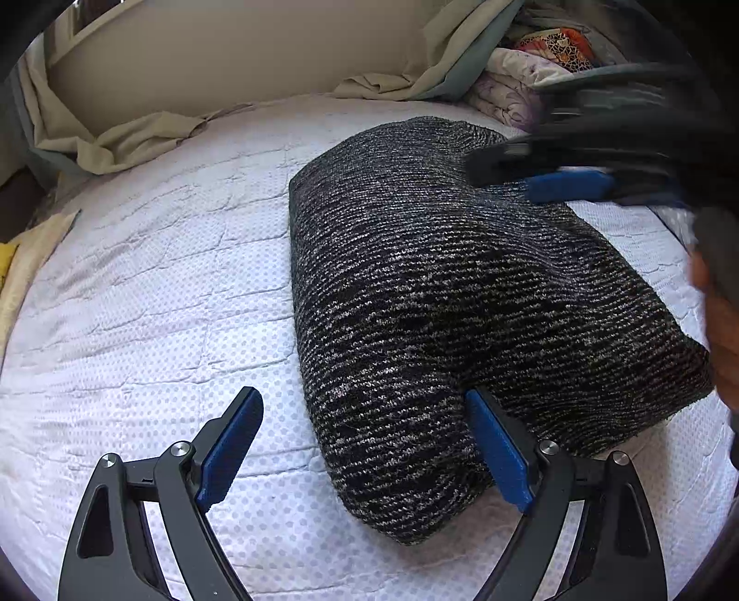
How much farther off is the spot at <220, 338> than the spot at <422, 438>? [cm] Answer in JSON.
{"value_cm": 9.0}
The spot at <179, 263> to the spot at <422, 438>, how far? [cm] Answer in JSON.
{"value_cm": 26.3}
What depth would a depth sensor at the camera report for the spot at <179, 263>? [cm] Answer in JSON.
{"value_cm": 23.4}
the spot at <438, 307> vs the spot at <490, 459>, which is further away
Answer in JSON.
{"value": "spot at <438, 307>"}
